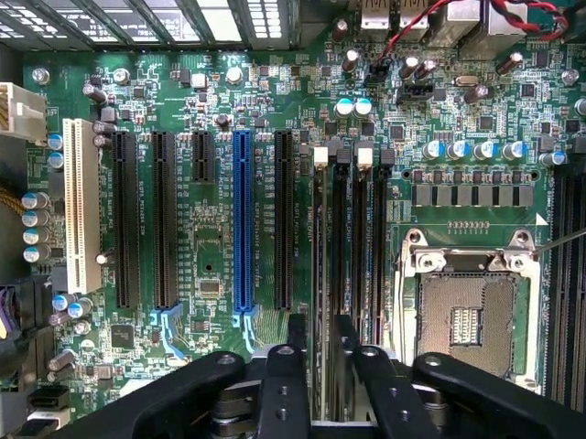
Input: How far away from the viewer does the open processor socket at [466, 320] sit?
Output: approximately 18.8 cm
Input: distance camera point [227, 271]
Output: approximately 19.0 cm
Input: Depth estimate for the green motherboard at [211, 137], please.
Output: approximately 18.3 cm
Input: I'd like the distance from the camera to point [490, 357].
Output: approximately 18.9 cm
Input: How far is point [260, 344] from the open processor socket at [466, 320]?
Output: approximately 10.9 cm
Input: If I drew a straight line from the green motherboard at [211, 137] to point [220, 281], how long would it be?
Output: approximately 7.5 cm
